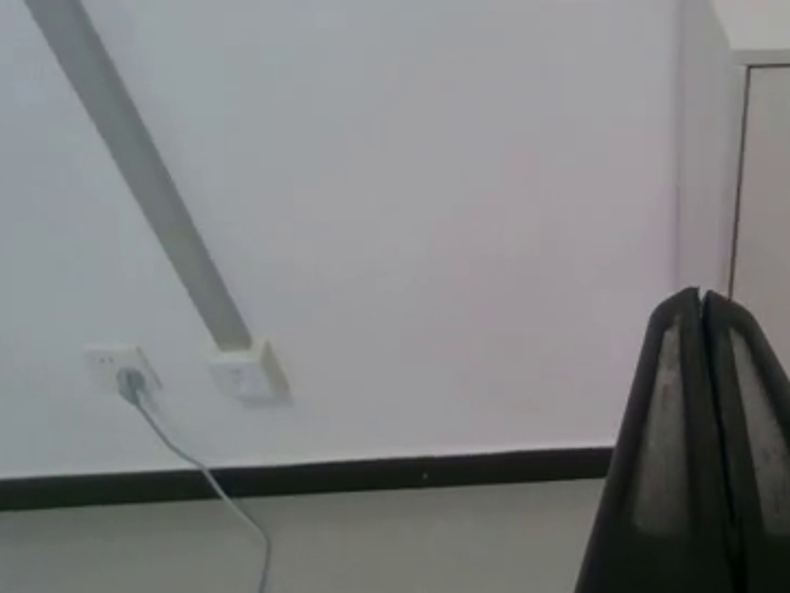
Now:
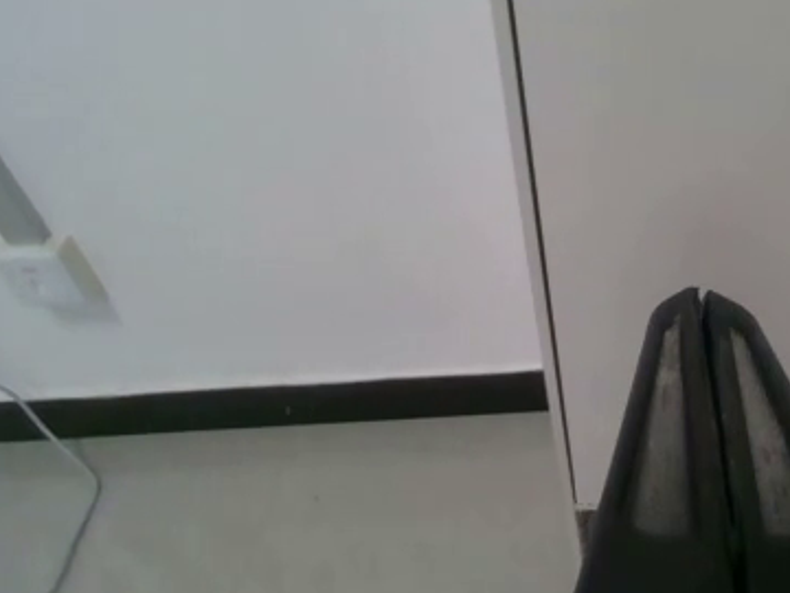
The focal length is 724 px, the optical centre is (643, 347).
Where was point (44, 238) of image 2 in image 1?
[249, 345]
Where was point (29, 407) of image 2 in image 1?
[210, 474]
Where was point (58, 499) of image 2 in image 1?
[236, 554]
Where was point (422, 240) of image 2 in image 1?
[565, 344]
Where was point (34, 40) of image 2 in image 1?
[272, 200]
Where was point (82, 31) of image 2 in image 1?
[312, 193]
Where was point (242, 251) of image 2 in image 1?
[411, 352]
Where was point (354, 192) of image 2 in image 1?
[514, 308]
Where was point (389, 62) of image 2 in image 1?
[560, 213]
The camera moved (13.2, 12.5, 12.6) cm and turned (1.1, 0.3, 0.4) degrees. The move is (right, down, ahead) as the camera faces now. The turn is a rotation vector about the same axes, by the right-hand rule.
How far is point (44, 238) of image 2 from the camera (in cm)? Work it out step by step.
Match in image 1: (249, 345)
Lens distortion: small
Corrected for the turn = (249, 345) rotated by (-1.1, -0.3, -0.4) degrees = (244, 362)
Shift in x = 244 - 44 = 200 px
Pixels from centre = 244 - 643 = -399 px
Depth = (focal length · move right - pixels from centre · move ahead) / shift = (724 · 13.2 - (-399) · 12.6) / 200 = (9556.8 - (-5027.4)) / 200 = 14584.2 / 200 = 72.9 cm
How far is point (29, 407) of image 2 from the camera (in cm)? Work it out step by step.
Match in image 1: (210, 474)
Lens distortion: small
Corrected for the turn = (210, 474) rotated by (-1.1, -0.3, -0.4) degrees = (204, 492)
Shift in x = 204 - 29 = 175 px
Pixels from centre = 204 - 643 = -439 px
Depth = (focal length · move right - pixels from centre · move ahead) / shift = (724 · 13.2 - (-439) · 12.6) / 175 = (9556.8 - (-5531.4)) / 175 = 15088.2 / 175 = 86.2 cm
